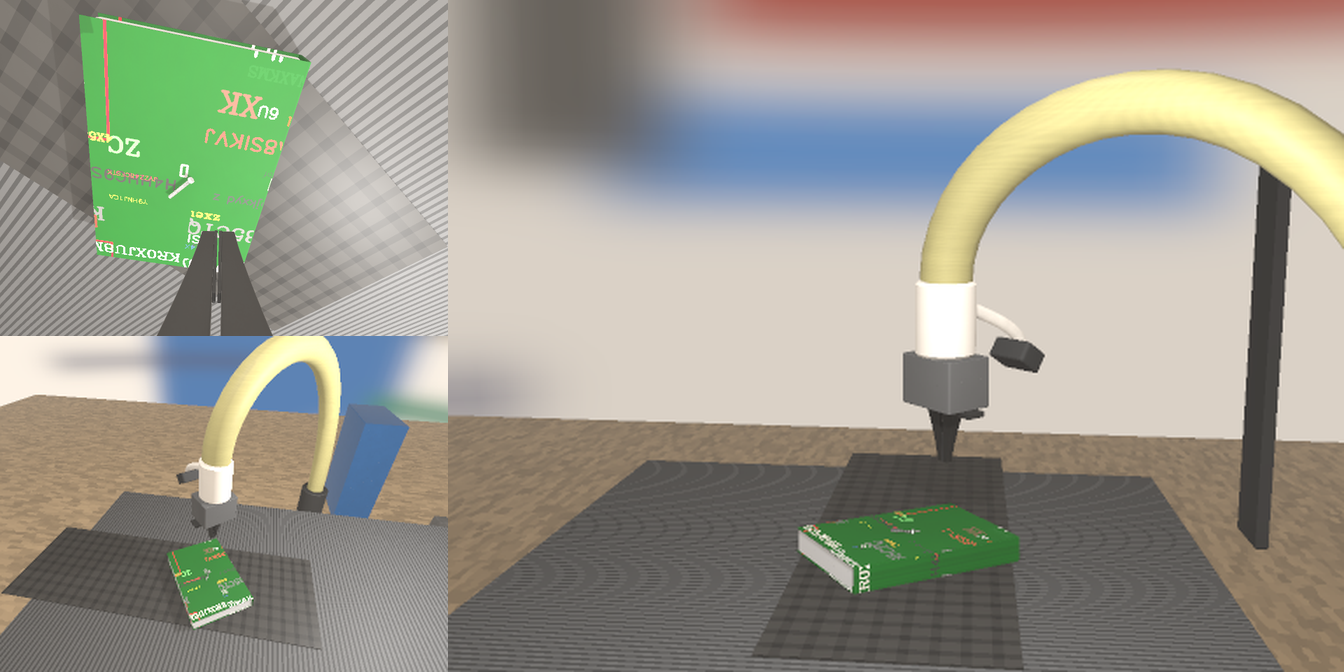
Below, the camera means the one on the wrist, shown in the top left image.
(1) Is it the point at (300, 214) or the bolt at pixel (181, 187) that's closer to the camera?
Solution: the bolt at pixel (181, 187)
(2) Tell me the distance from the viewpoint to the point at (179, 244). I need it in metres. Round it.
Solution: about 0.25 metres
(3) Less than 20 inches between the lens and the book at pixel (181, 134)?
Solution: yep
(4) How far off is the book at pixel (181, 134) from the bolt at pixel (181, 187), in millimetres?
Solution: about 42 millimetres
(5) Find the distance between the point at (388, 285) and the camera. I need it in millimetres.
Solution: about 314 millimetres
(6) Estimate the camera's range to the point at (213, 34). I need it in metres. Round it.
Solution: about 0.18 metres
